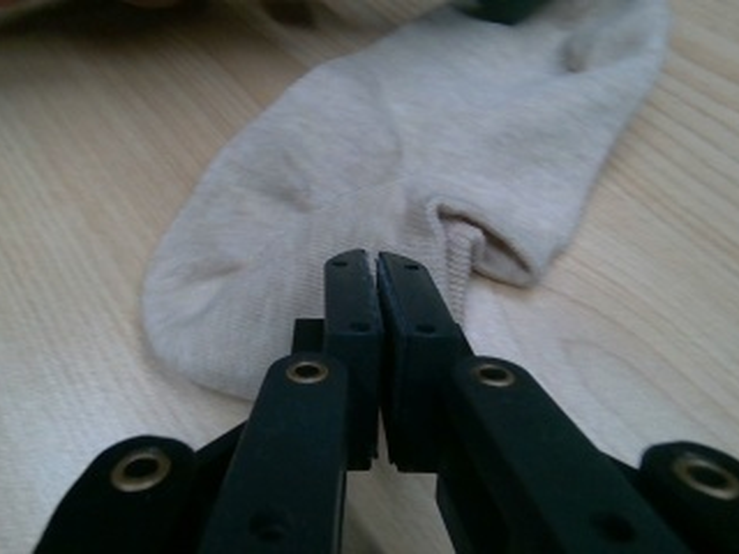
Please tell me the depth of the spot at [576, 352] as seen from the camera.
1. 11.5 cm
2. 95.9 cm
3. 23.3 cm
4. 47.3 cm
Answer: 1
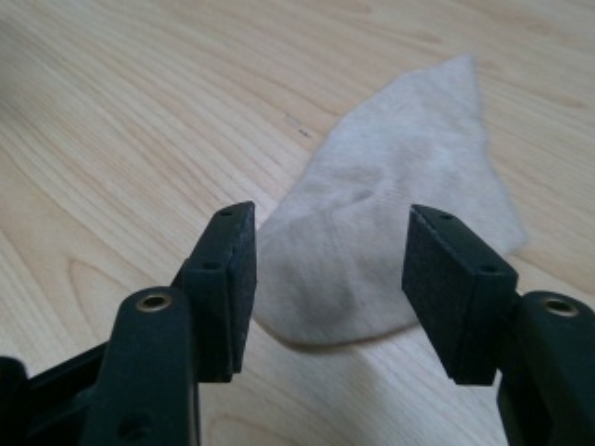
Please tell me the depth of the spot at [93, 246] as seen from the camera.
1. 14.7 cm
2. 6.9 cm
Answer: 1
